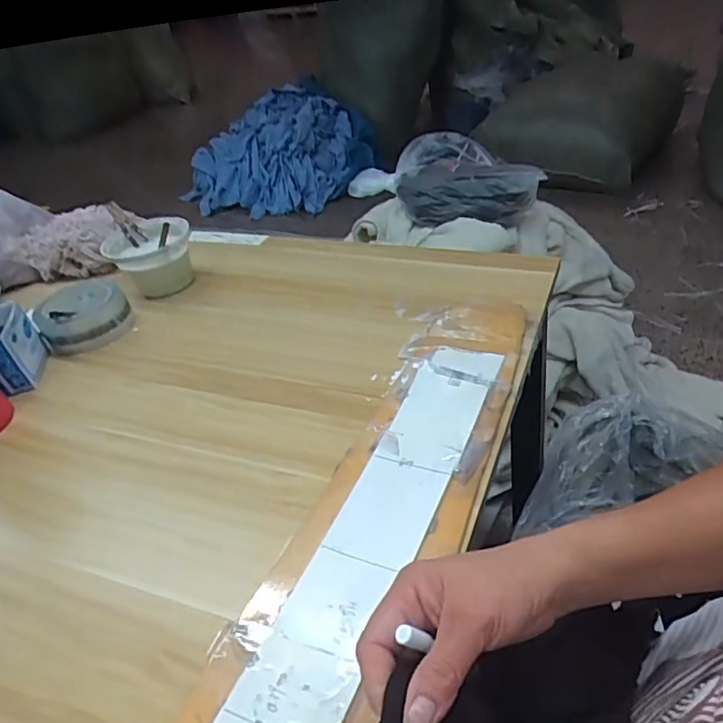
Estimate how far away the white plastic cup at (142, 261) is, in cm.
75.4
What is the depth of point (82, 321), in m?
0.68
